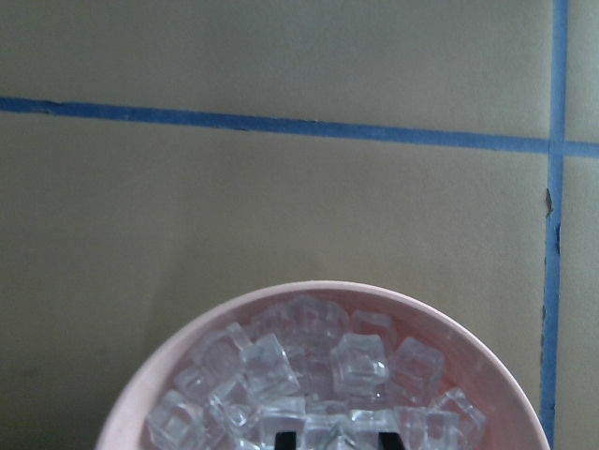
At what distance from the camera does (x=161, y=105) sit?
29.1cm

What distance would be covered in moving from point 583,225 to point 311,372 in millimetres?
213

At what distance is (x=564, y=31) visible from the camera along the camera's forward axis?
11.78 inches

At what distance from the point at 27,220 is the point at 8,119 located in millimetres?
69

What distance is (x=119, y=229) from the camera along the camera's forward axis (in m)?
0.286

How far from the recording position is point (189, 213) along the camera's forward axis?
287mm

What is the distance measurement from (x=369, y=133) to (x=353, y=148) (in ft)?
0.049

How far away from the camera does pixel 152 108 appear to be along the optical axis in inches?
11.45

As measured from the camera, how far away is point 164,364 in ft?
0.655

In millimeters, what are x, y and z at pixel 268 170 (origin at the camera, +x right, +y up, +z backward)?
(-22, 36, -290)

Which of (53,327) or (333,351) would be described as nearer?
(333,351)

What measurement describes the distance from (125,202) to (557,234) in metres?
0.290

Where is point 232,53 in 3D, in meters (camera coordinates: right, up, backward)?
(-0.046, 0.115, -0.294)

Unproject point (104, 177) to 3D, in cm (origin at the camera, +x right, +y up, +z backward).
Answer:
(-13.0, 3.1, -28.8)

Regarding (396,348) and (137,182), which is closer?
(396,348)

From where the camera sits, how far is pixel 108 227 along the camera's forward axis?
0.286m

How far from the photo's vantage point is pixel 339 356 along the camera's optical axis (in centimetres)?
21.6

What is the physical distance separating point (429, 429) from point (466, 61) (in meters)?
0.234

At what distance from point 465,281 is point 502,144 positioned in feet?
0.315

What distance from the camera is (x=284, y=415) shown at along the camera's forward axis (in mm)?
214
